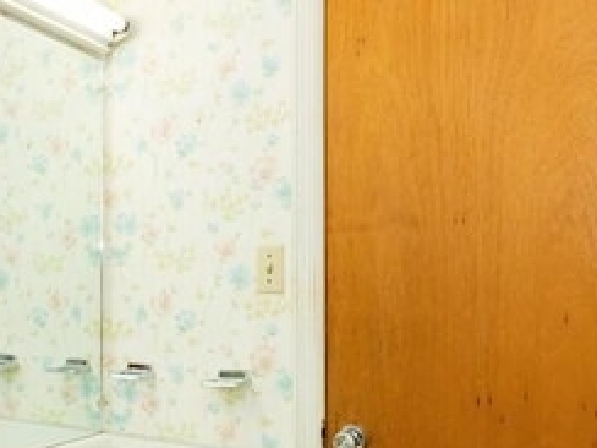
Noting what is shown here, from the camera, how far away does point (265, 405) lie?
1663 mm

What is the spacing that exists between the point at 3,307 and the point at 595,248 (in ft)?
4.11

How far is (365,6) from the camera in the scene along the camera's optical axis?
1.67m

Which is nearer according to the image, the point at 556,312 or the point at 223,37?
the point at 556,312

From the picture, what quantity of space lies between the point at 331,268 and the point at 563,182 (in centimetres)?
47

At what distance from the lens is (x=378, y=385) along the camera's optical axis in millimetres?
1590

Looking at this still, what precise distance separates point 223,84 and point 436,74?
486 mm

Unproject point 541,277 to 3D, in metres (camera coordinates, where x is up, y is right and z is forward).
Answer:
(-0.11, 0.45, 1.51)

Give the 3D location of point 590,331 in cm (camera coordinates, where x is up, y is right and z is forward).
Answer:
(-21, 52, 148)

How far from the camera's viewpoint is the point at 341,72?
5.50 ft

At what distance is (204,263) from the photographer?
5.75ft

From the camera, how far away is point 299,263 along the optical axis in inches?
65.3

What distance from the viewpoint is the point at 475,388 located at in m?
1.52

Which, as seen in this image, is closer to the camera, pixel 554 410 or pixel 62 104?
pixel 554 410

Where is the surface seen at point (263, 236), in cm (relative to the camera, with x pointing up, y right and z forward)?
(-3, -9, 170)

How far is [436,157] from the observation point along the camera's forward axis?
159 centimetres

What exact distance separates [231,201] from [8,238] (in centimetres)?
56

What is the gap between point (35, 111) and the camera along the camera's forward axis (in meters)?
1.73

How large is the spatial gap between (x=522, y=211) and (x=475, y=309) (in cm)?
21

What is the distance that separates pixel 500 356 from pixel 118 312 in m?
0.93

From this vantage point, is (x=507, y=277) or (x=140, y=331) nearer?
(x=507, y=277)
